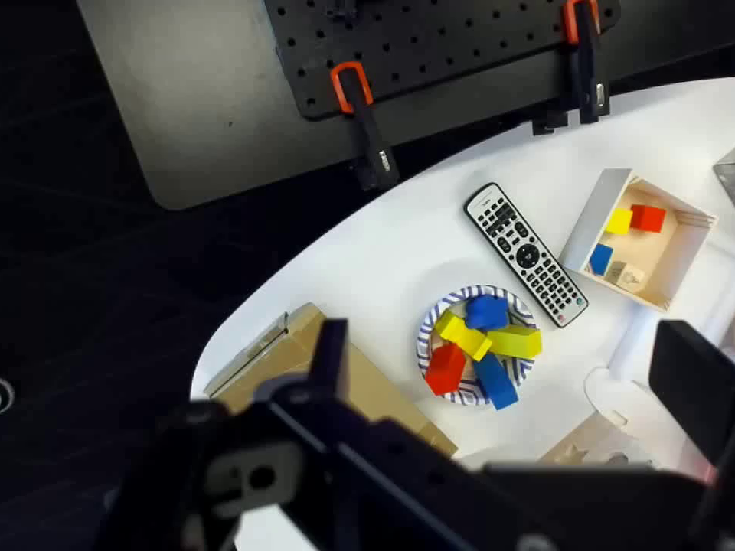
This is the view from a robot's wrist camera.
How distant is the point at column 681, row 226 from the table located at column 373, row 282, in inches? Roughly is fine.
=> 16
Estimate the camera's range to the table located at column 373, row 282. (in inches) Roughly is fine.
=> 27
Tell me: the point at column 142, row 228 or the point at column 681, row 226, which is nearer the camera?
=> point at column 681, row 226
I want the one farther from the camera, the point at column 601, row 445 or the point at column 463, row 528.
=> point at column 601, row 445
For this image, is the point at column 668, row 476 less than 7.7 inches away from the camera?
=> Yes.
